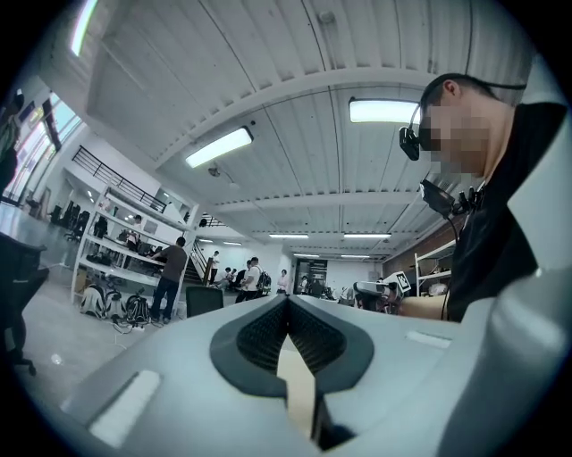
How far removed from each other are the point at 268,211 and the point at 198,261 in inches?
178.27

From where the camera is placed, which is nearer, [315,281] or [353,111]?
[353,111]

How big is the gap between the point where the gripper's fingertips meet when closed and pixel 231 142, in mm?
1646

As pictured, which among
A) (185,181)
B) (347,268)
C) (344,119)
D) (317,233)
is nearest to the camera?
(344,119)

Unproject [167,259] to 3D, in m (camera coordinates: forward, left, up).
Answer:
(1.801, 1.981, -0.530)

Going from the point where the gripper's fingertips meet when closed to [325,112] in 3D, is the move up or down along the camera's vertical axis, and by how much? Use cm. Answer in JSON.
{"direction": "up", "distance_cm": 129.5}

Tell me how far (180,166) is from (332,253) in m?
5.198

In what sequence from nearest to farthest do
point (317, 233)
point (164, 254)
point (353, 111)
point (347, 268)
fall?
point (353, 111), point (164, 254), point (317, 233), point (347, 268)

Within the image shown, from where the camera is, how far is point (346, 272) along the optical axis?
483.8 cm

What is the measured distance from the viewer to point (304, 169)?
2.008 m

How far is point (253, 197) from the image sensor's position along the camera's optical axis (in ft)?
9.861

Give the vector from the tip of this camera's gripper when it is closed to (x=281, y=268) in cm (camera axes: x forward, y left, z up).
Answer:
(467.5, 17.6, -142.6)

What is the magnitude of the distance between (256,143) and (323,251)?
4.330 meters

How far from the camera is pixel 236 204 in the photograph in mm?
3277

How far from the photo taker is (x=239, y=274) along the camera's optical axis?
16.819 ft

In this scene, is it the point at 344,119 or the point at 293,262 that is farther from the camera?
the point at 293,262

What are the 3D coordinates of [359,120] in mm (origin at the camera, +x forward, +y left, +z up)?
(870, -626, 914)

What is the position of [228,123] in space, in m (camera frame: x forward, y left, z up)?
(1.377, 0.726, 1.326)

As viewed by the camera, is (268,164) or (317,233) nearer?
(268,164)

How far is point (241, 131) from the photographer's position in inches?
45.38

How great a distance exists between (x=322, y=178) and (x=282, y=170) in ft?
2.175

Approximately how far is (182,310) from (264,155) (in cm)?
338.8

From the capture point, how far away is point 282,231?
4.759 metres

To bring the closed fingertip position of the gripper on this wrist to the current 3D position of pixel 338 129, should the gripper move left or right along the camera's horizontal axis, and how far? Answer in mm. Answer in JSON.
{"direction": "right", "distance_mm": 604}

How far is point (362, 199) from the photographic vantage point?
7.216 ft

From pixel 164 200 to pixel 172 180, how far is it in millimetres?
6265

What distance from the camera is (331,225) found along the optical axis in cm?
374.4
